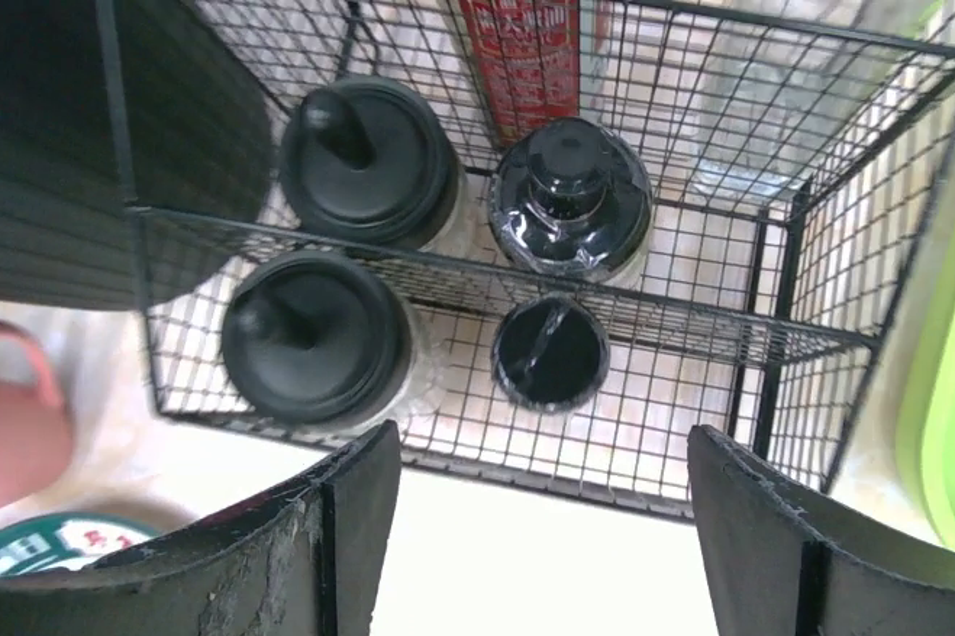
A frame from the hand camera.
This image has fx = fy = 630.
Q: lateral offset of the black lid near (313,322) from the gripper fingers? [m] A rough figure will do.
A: 0.08 metres to the left
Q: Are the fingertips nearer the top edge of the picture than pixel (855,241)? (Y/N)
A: N
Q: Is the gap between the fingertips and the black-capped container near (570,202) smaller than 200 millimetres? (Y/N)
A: Y
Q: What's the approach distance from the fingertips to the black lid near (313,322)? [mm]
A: about 63 millimetres
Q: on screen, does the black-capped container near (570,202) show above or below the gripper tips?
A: above
